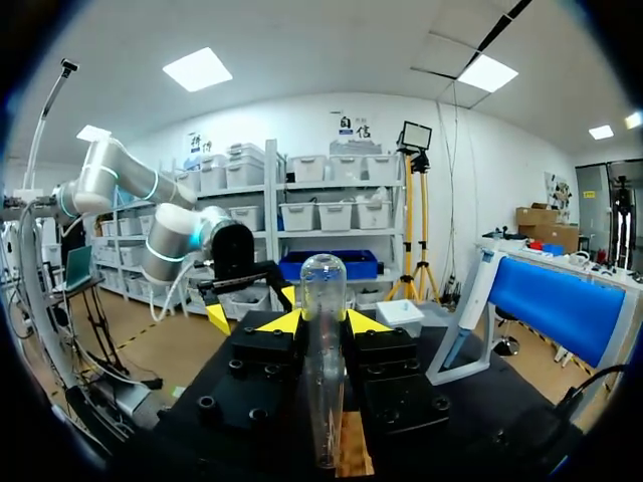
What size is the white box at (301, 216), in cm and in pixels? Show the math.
Physical span ≈ 25.5 cm
Edges: (282, 216), (312, 216)
Span in the image = 312 - 282 = 30 px
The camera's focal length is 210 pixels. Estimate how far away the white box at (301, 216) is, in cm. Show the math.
Depth = focal length · physical span / span in the image = 210 · 25.5 / 30 = 178.5 cm
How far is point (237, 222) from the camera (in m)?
0.30
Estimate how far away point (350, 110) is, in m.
2.23
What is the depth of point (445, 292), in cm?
228.8
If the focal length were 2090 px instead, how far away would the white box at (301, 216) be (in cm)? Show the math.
Depth = focal length · physical span / span in the image = 2090 · 25.5 / 30 = 1776.5 cm
